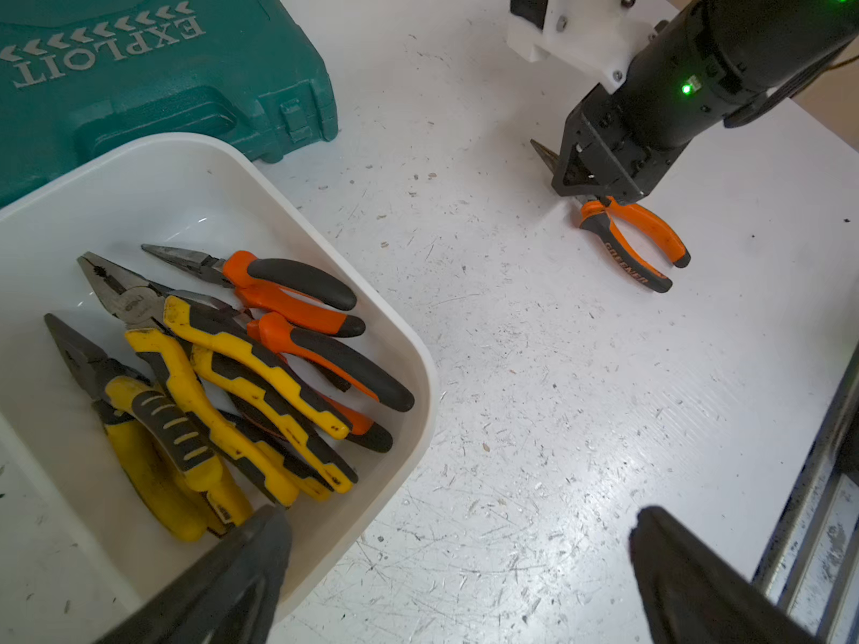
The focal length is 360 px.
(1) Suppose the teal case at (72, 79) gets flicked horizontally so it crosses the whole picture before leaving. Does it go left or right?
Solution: Right.
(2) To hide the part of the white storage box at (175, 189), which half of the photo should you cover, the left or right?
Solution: Left.
